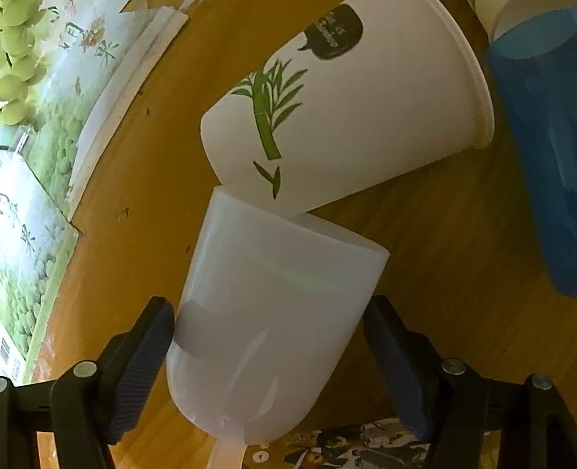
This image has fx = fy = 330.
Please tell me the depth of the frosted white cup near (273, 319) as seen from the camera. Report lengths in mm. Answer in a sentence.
Relative to the camera, the frosted white cup near (273, 319) sits at a depth of 98 mm.

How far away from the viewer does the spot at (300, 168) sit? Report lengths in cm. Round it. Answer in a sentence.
The spot at (300, 168) is at a depth of 10 cm.

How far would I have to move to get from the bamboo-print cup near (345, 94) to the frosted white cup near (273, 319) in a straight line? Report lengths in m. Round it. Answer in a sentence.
The Euclidean distance from the bamboo-print cup near (345, 94) to the frosted white cup near (273, 319) measures 0.07 m.

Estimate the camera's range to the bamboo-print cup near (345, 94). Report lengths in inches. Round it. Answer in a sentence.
The range from the camera to the bamboo-print cup near (345, 94) is 3 in.

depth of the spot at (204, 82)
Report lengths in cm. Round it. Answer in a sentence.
The spot at (204, 82) lies at roughly 16 cm from the camera.

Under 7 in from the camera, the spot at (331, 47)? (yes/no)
yes

